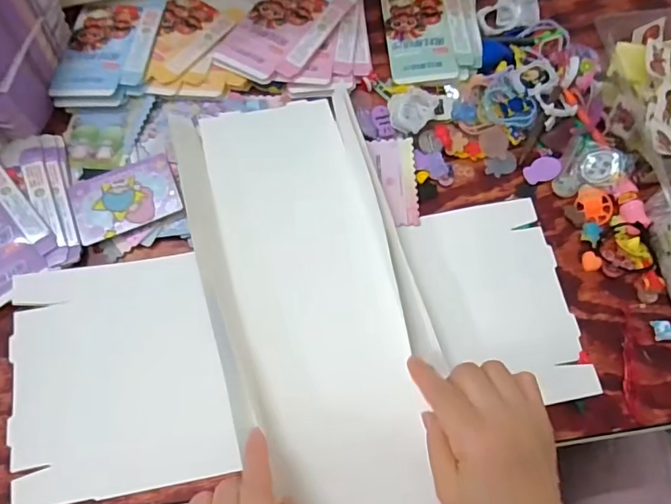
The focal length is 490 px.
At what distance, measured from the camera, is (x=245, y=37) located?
51.2cm

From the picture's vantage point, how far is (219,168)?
45.1cm

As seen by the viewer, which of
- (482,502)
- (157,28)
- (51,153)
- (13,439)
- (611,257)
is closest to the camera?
(482,502)

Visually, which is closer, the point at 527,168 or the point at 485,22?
the point at 527,168

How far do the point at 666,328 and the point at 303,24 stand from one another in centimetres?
43.9

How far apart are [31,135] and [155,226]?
0.148 meters

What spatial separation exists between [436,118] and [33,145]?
369mm

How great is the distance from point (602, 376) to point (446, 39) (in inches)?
13.99

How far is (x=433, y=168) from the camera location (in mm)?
462

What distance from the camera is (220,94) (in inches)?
19.50

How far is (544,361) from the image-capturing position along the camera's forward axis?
392 mm

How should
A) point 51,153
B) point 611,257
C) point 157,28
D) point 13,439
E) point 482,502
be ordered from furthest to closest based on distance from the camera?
1. point 157,28
2. point 51,153
3. point 611,257
4. point 13,439
5. point 482,502

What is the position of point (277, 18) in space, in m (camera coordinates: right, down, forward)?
(-0.056, -0.231, 0.521)

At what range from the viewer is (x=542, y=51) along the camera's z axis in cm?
50.8

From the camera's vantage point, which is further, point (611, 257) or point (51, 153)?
point (51, 153)

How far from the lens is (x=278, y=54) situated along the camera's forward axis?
50.3 cm

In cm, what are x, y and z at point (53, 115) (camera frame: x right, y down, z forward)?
(-26.4, -12.6, 49.4)

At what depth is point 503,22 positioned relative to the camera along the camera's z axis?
21.29 inches

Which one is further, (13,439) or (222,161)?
(222,161)

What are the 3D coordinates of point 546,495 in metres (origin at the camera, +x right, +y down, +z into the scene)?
(0.127, 0.145, 0.277)

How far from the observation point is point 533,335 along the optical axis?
0.403 m

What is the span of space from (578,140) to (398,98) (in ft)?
0.575

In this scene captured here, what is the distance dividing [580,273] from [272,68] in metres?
0.345
